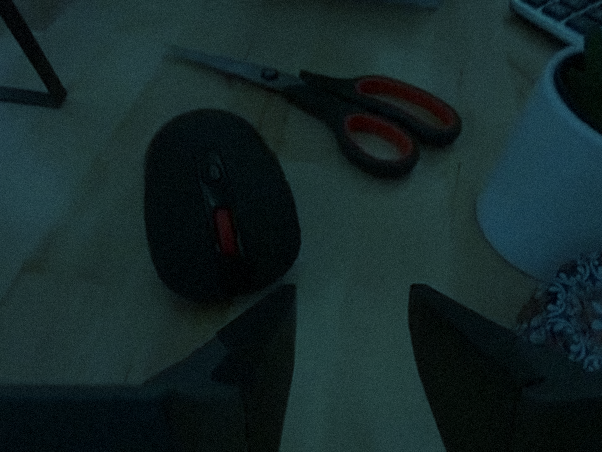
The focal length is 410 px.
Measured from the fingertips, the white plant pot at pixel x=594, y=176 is 10 centimetres away.
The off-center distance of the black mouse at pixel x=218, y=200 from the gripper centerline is 5 centimetres left.
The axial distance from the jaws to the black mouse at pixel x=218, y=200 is 6 centimetres.
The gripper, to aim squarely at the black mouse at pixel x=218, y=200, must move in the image up.
